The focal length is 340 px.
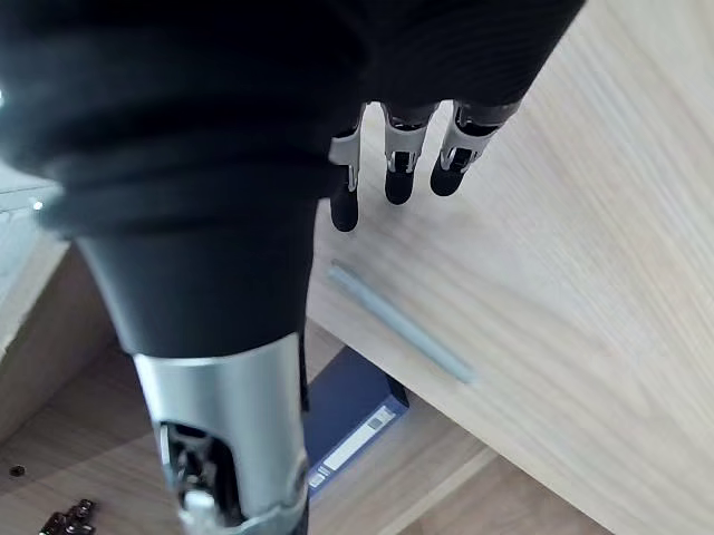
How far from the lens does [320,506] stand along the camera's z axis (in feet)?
1.583

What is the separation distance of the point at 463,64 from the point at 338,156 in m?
0.079

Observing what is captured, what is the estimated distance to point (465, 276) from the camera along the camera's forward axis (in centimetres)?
21.5

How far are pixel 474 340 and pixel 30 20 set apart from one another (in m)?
0.233

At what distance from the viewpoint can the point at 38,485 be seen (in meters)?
0.353

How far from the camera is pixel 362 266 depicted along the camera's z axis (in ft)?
0.668

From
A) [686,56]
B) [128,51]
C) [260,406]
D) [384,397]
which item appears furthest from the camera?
[384,397]

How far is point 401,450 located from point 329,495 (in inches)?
5.78

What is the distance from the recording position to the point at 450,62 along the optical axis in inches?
2.65

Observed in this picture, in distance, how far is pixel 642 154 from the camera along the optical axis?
0.690ft

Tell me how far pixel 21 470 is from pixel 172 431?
466 mm

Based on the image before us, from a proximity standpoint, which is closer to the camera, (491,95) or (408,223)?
(491,95)

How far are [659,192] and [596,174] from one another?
4.9 centimetres

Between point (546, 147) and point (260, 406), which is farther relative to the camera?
point (546, 147)

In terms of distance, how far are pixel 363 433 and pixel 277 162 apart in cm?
46.5

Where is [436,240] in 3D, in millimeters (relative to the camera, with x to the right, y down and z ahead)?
(56, -26, 210)

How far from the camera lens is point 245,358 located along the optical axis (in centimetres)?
5.5

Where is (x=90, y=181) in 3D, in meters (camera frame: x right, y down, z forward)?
(-0.034, -0.013, 0.044)

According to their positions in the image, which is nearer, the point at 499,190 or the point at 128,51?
the point at 128,51

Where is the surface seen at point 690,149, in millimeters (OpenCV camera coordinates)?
(224, -86, 212)

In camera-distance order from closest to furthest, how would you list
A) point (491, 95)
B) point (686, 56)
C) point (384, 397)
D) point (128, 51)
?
point (128, 51)
point (491, 95)
point (686, 56)
point (384, 397)

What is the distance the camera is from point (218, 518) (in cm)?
6.1

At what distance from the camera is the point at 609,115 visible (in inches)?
8.02
